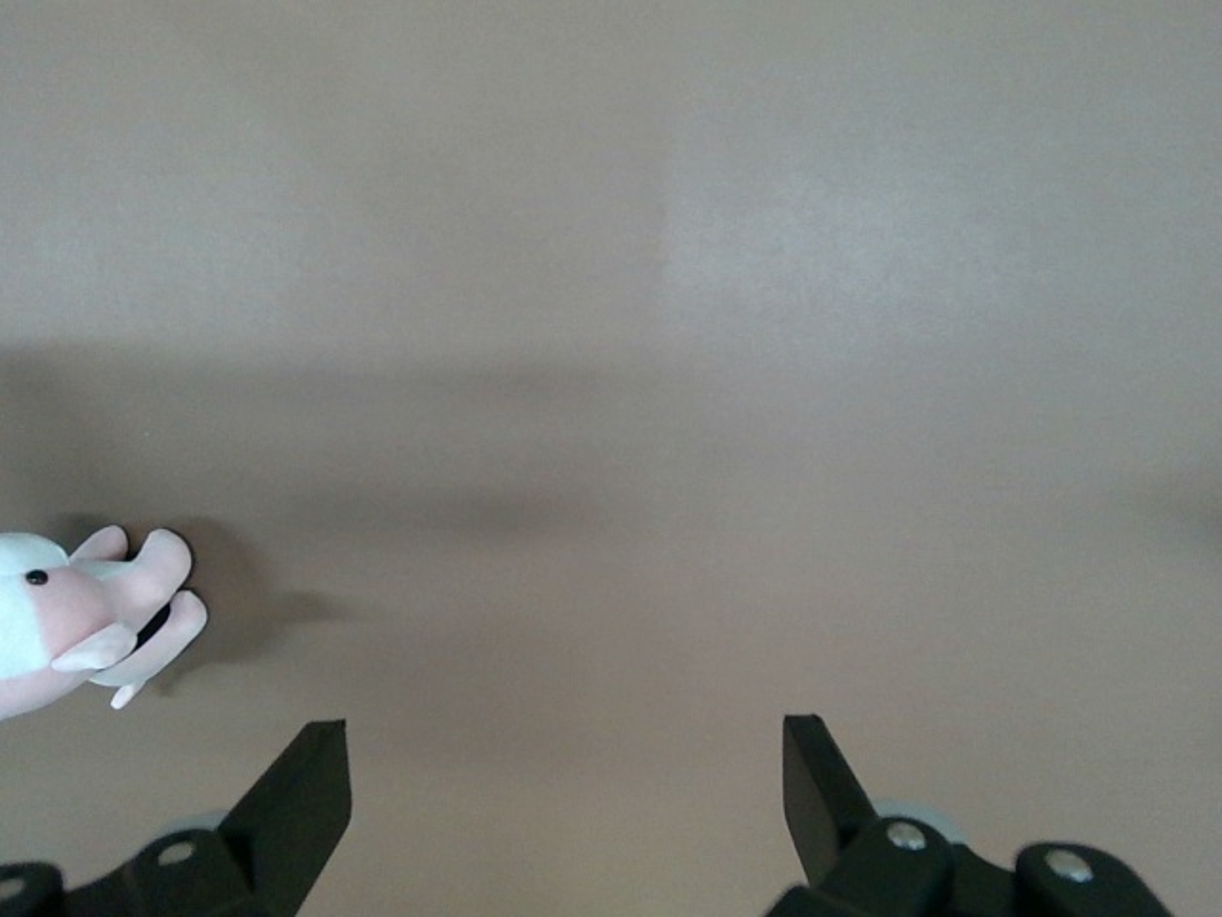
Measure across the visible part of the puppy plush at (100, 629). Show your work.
Physical size ≈ 11.7 cm
Endpoints: (94, 533), (105, 687)
Size in pixels = √((105 − 94)² + (687 − 533)²) = 154 px
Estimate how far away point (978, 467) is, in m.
0.522
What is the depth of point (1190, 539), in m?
0.519
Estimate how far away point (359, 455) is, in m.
0.560
